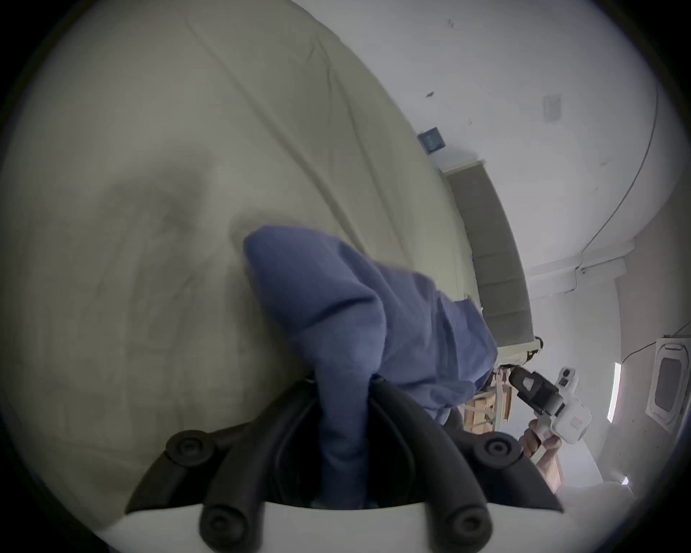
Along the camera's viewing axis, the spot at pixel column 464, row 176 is 1.086 m out.
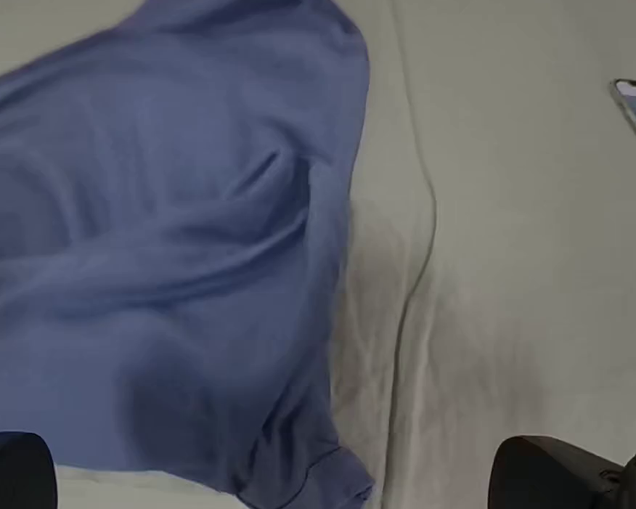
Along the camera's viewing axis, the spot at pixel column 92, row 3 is 0.364 m out.
